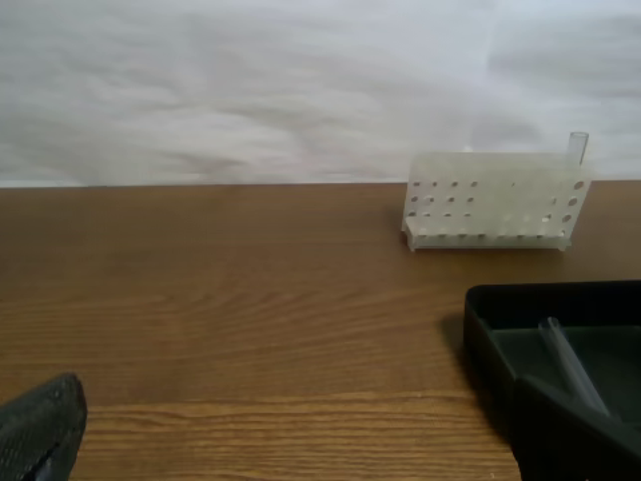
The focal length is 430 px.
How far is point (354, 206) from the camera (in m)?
0.579
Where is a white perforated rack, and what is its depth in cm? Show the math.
Position in the image: (490, 199)
Edges: (407, 191), (588, 191)
Size in pixels = 588 - 407 = 181 px
Physical size ≈ 18.9 cm
Depth = focal length * physical size / size in pixels = 430 * 18.9 / 181 = 44.9 cm
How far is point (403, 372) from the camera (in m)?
0.331
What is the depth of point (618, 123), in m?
0.617
